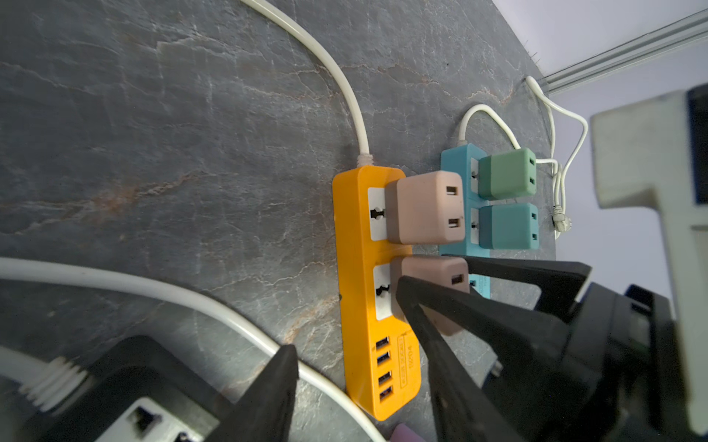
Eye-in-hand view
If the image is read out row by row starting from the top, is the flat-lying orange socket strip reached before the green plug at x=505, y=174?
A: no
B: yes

A: no

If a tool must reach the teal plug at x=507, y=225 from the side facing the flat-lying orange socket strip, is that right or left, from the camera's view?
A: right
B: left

B: left

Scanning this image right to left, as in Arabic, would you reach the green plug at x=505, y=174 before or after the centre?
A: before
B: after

A: before

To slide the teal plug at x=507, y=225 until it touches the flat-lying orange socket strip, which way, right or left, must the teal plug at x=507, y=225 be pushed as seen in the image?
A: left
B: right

A: left

